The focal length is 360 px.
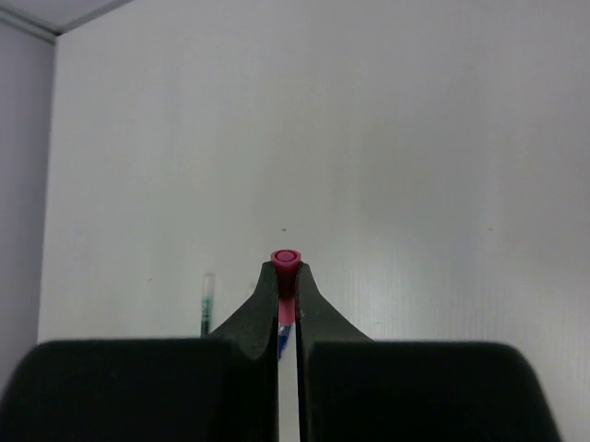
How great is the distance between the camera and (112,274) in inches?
22.03

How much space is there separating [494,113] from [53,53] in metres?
0.827

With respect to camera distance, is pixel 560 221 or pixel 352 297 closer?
pixel 560 221

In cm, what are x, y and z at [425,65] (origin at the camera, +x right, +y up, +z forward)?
(12.1, 14.3, 32.7)

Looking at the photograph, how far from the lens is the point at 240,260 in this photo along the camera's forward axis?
42.7 cm

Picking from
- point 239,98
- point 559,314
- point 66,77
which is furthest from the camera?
point 66,77

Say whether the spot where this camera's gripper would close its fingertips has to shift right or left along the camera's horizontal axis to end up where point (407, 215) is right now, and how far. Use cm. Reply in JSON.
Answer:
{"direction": "right", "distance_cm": 10.6}

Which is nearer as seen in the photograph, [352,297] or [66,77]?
[352,297]

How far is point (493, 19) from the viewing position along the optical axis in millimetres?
301

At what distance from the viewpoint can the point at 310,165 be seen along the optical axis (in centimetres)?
38.5

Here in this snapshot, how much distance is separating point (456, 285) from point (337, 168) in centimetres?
15.7

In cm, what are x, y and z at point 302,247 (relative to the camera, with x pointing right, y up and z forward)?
(1.0, -2.7, 38.4)

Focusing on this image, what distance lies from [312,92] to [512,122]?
0.196 metres

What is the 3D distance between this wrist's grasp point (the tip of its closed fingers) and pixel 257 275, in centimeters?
26.9

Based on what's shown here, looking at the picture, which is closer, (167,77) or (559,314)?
(559,314)

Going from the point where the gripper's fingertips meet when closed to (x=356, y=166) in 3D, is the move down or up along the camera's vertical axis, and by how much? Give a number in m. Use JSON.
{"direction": "up", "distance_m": 0.076}

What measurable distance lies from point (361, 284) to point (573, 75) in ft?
0.778

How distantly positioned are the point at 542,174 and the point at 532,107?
0.054 meters

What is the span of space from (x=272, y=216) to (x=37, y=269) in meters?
0.591

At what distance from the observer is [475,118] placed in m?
0.303

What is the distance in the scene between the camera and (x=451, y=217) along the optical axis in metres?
0.309

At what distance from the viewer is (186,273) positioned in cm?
47.3

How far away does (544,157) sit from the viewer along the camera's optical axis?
0.906 feet

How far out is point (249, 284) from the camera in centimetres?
41.8

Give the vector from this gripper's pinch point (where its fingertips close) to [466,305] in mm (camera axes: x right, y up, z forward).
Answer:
(145, -49, 149)

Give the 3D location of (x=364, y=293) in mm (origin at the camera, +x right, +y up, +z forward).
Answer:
(68, -68, 345)

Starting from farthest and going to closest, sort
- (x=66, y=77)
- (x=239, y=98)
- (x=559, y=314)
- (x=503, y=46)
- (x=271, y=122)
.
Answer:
(x=66, y=77)
(x=239, y=98)
(x=271, y=122)
(x=503, y=46)
(x=559, y=314)
